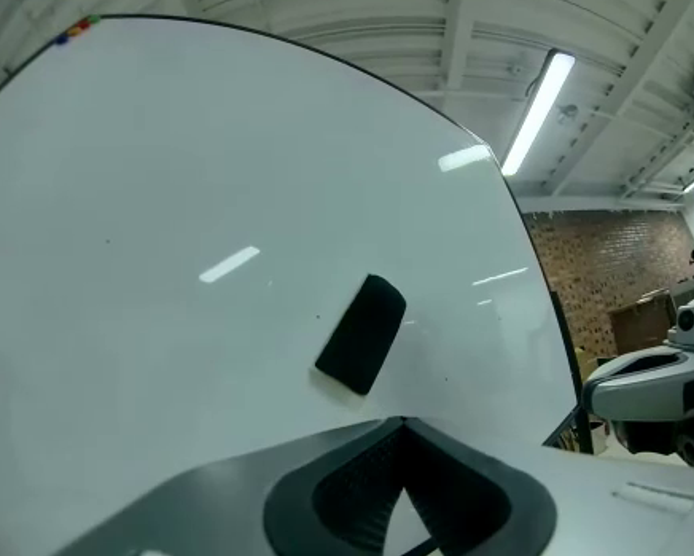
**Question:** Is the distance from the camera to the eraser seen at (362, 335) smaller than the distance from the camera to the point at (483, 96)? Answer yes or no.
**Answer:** yes

